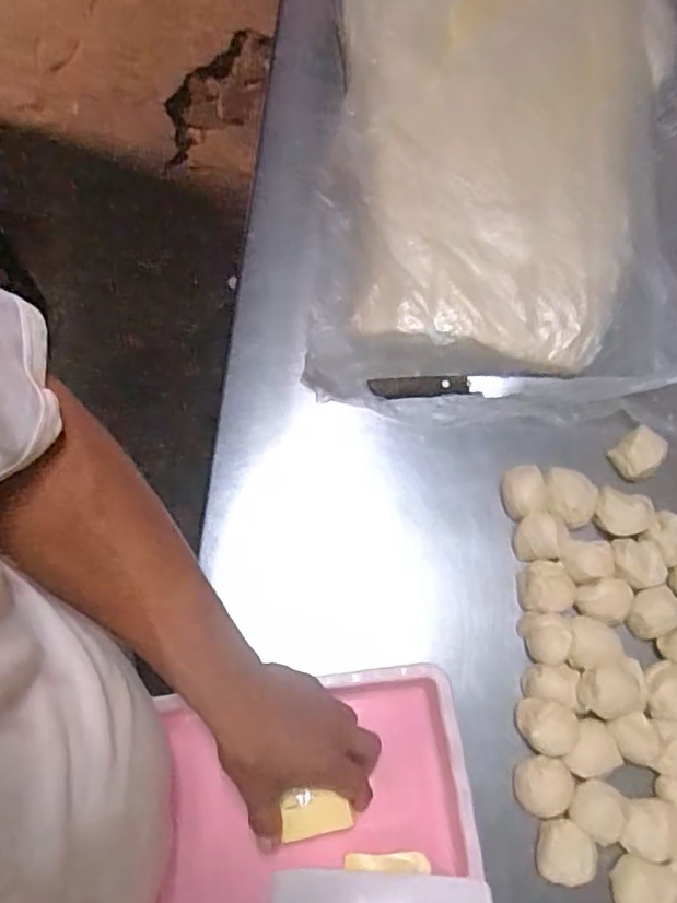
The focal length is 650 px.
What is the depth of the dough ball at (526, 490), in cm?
58.6
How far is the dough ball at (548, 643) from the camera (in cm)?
55.1
